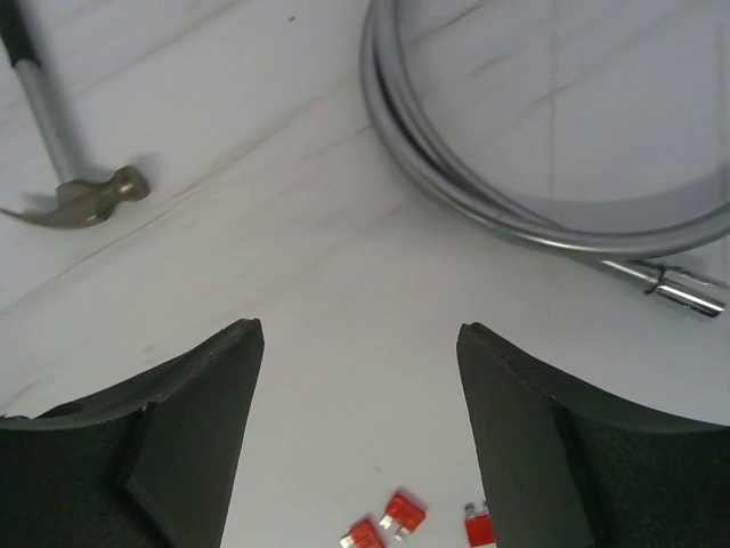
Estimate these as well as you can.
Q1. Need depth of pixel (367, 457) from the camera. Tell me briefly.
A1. The depth is 0.239 meters.

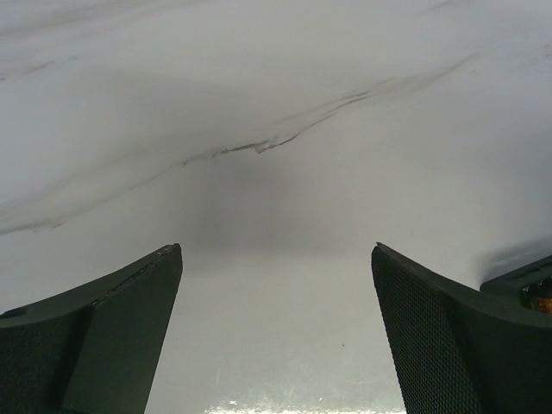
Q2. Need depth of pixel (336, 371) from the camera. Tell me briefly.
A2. The depth is 0.218 meters.

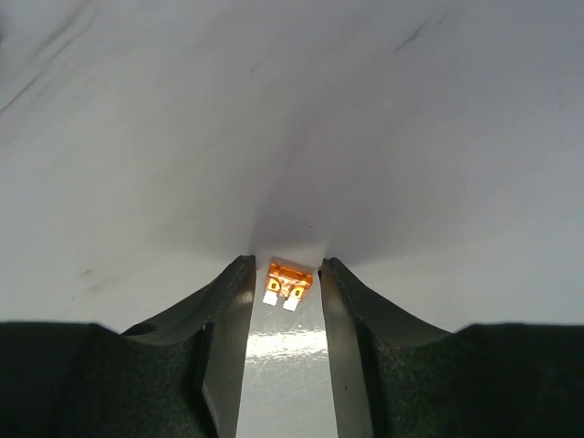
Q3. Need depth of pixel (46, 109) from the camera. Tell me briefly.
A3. The depth is 0.134 meters.

